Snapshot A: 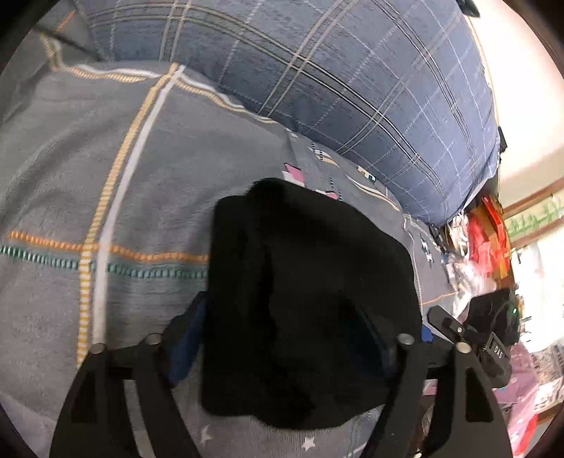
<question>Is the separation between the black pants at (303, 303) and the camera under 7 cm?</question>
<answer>No.</answer>
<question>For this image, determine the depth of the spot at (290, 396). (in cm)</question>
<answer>About 9.8 cm.</answer>
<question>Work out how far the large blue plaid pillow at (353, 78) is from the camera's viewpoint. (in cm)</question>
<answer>About 23.2 cm.</answer>
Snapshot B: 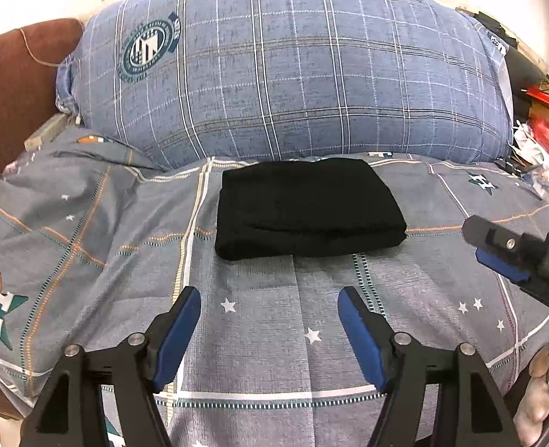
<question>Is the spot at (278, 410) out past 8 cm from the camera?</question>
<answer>Yes.</answer>
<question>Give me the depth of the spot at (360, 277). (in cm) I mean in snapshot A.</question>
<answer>About 13.4 cm.</answer>
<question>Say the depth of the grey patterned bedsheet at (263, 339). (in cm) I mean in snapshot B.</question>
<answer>About 22.2 cm.</answer>
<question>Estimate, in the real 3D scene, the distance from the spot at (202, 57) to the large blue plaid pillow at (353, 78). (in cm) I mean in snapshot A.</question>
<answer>About 20.0 cm.</answer>
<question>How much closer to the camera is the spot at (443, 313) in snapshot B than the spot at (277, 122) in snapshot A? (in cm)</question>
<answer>5.4 cm.</answer>
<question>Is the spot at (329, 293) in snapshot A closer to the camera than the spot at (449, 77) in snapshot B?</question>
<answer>Yes.</answer>
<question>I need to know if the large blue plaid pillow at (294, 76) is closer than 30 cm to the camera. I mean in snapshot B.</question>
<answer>No.</answer>
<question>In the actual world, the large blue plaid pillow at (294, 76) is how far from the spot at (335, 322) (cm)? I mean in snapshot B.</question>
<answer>About 44.4 cm.</answer>
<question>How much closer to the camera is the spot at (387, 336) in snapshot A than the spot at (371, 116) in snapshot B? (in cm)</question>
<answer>39.4 cm.</answer>
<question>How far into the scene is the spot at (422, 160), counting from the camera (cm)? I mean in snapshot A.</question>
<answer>About 39.0 cm.</answer>
